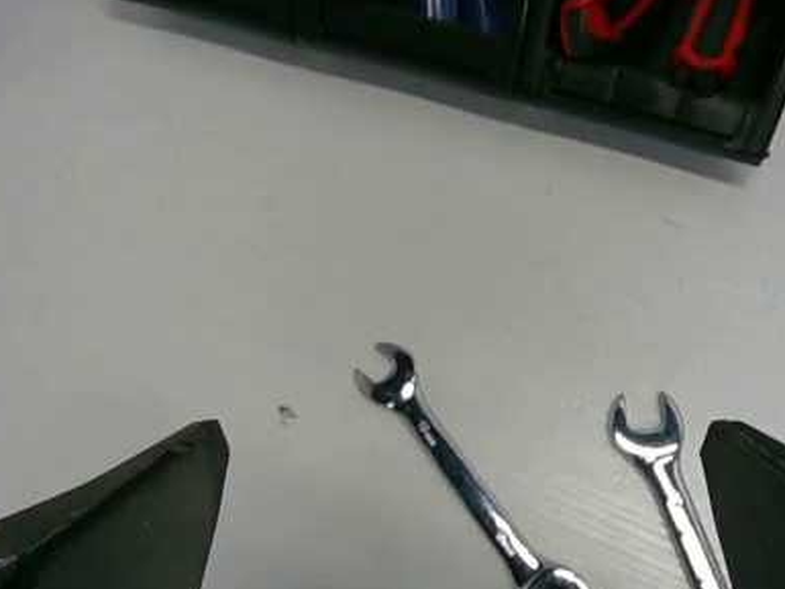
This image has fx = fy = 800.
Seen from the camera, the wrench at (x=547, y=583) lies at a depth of 34.6 cm.
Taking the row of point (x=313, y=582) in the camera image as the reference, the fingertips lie above it.
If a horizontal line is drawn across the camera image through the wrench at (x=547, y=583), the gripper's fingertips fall above it.
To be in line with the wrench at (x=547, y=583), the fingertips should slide 3.5 cm right.
